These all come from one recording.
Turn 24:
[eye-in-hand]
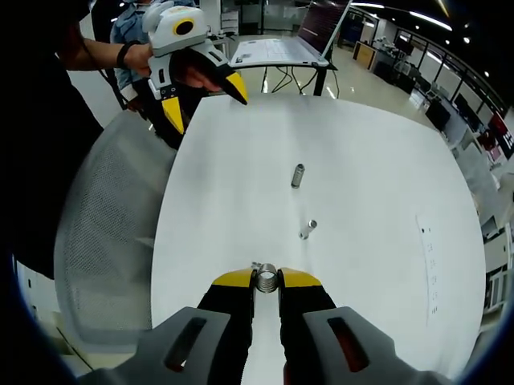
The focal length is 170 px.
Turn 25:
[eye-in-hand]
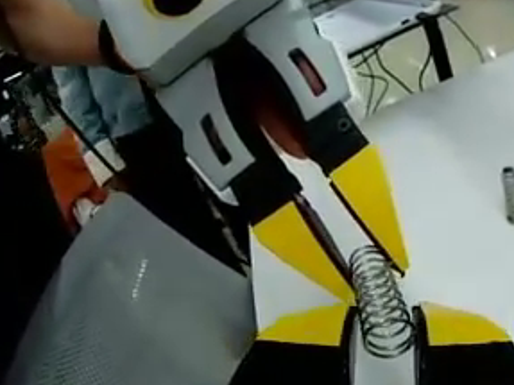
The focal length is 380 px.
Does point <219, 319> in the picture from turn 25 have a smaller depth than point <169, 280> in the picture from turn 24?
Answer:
No.
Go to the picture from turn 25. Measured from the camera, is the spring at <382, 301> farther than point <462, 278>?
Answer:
No.
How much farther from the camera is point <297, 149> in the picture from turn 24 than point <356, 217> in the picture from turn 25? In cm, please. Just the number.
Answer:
22.3
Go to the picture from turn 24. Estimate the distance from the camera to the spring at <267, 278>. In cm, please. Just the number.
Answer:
11.2
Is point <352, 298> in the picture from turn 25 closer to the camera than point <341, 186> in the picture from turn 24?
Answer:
Yes.
